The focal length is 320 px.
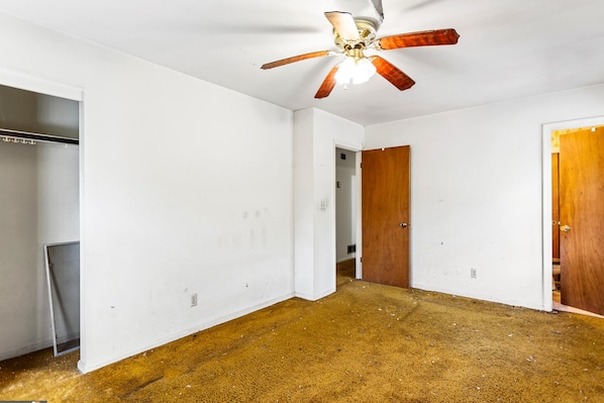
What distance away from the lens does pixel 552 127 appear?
3.43m

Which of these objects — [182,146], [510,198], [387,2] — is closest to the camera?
[387,2]

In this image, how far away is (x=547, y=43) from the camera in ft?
7.71

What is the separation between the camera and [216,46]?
2.43 meters

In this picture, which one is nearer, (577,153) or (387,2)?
(387,2)

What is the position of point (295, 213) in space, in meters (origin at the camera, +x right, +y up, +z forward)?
(-0.08, -0.15, 4.08)

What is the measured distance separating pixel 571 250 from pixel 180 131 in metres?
4.19

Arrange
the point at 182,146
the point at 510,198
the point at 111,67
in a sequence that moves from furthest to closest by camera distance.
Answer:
the point at 510,198 > the point at 182,146 > the point at 111,67

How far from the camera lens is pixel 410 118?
4.43 metres

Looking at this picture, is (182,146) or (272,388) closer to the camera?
(272,388)

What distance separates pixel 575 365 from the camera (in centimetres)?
235

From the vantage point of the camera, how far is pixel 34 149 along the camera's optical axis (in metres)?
2.64

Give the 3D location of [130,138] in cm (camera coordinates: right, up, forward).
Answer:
(-134, 49, 257)

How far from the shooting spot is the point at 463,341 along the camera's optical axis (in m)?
2.77

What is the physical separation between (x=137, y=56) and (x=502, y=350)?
147 inches

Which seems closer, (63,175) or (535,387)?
(535,387)

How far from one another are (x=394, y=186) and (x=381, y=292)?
146cm

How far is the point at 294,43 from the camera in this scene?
7.74 ft

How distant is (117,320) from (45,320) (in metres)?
0.74

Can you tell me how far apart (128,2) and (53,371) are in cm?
252

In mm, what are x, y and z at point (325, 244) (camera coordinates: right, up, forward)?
(306, -556, 4133)

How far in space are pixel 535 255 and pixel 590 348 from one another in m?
1.15

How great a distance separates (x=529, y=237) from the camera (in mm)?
3574
